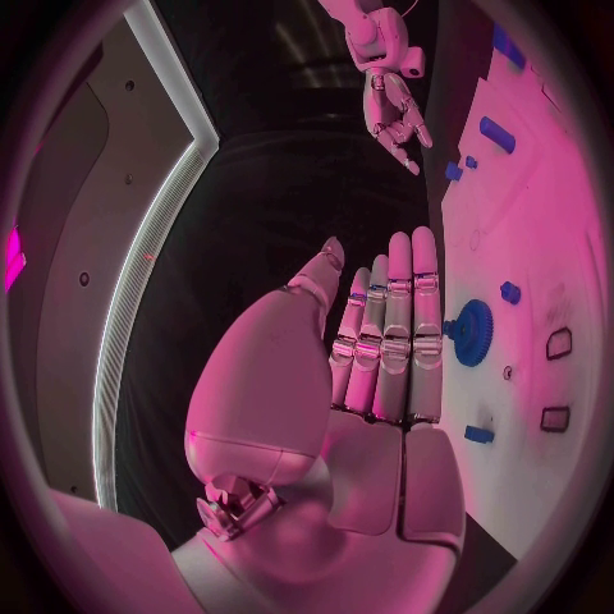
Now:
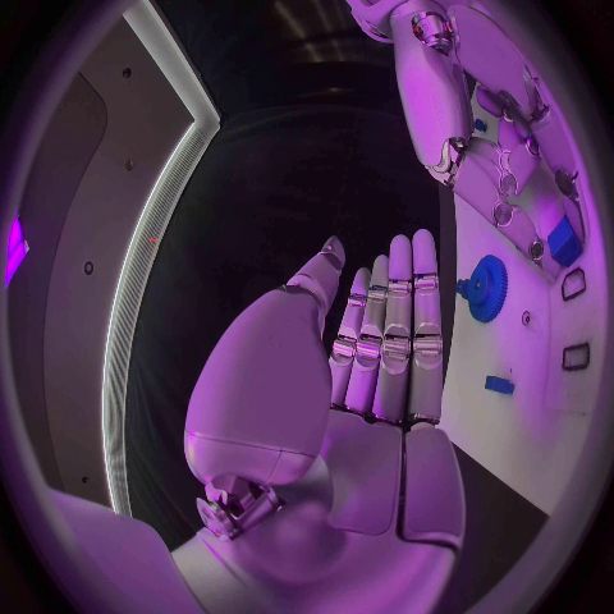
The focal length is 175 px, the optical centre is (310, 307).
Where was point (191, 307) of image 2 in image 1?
[184, 327]
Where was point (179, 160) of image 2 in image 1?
[178, 178]
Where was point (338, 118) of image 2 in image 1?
[333, 144]
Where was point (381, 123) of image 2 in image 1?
[376, 150]
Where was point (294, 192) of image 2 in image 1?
[289, 218]
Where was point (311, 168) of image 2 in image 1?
[306, 194]
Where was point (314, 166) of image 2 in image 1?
[308, 193]
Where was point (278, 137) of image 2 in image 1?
[274, 161]
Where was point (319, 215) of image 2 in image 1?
[312, 243]
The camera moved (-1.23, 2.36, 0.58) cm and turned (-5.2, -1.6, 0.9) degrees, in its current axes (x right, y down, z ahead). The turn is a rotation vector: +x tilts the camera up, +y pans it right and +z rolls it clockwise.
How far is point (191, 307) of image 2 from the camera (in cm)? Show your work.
Same point in image 1: (184, 327)
Lens distortion: too large to triangulate
Estimated depth ≈ 76.7 cm
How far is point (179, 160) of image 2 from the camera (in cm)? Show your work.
Same point in image 1: (178, 178)
Lens distortion: too large to triangulate
Estimated depth ≈ 89.6 cm
